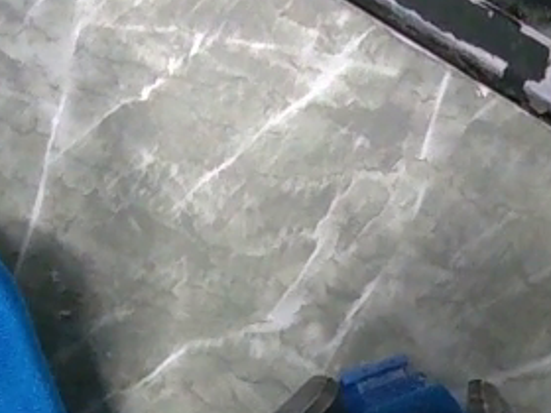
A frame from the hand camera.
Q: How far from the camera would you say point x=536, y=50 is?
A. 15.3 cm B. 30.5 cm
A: A
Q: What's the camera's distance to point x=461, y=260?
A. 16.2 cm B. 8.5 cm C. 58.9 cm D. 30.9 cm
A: A
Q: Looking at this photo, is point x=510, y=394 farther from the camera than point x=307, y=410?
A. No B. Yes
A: B
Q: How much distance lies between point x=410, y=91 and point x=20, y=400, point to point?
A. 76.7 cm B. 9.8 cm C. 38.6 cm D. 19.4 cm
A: B
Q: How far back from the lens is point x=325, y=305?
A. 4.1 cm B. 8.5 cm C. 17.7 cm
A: C
